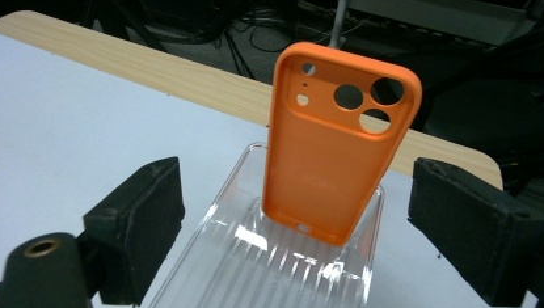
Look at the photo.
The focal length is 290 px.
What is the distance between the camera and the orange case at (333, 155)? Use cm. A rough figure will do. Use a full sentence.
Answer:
The camera is separated from the orange case at (333, 155) by 18 centimeters.
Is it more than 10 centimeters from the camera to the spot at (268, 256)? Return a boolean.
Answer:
true
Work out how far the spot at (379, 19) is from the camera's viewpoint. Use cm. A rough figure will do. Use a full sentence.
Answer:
The range from the camera to the spot at (379, 19) is 168 centimeters.
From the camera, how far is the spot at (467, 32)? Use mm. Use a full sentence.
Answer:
The distance between the lens and the spot at (467, 32) is 1303 millimeters.
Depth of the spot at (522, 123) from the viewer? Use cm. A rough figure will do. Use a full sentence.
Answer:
The z-distance from the camera to the spot at (522, 123) is 68 centimeters.
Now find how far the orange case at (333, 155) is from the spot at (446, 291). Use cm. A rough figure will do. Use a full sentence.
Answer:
The 3D distance between the spot at (446, 291) and the orange case at (333, 155) comes to 15 centimeters.
